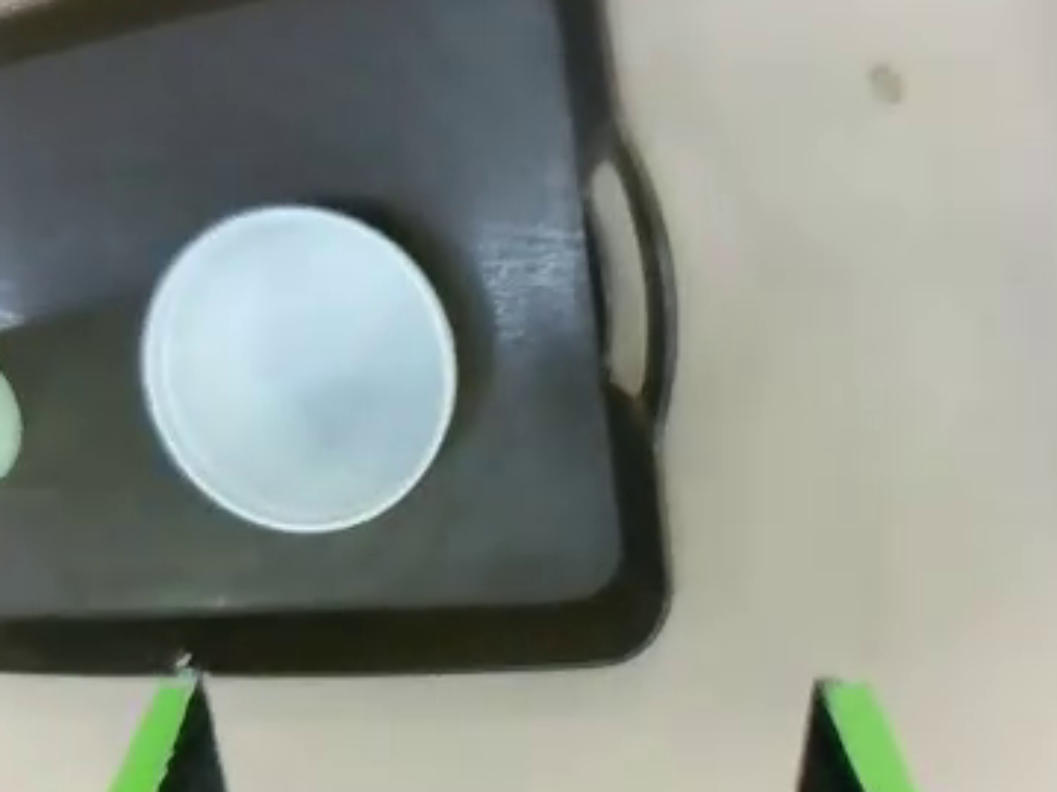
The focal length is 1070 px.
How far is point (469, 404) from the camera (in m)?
0.409
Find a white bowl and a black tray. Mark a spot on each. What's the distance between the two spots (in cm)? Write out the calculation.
White bowl: at (295, 337), depth ≈ 39.7 cm
Black tray: at (1, 184), depth ≈ 42.9 cm
Gap in the image plane ≈ 16.0 cm
Depth gap = 42.9 - 39.7 = 3.2 cm
Straight-line distance = sqrt(gap in the image plane^2 + depth gap^2) = sqrt(16.0^2 + 3.2^2) = 16.3 cm
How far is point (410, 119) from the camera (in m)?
0.391
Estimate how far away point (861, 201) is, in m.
0.369
